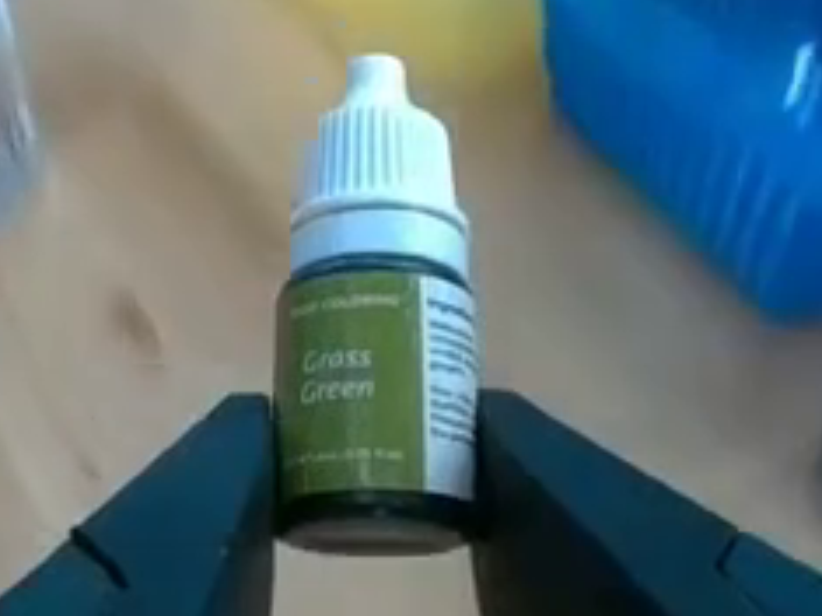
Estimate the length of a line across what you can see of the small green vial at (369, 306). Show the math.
Actual size: about 1.8 cm
Edge pixels: (278, 303), (477, 310)
Apparent size = sqrt((477 - 278)^2 + (310 - 303)^2) = 199 px
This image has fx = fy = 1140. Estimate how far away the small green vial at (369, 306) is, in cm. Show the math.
Distance = focal length * actual size / apparent size = 1140 * 1.8 / 199 = 10.3 cm
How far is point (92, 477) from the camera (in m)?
0.248
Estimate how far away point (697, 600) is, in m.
0.066
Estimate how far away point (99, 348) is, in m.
0.269
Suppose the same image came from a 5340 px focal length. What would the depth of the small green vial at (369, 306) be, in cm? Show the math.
Distance = focal length * actual size / apparent size = 5340 * 1.8 / 199 = 48.3 cm
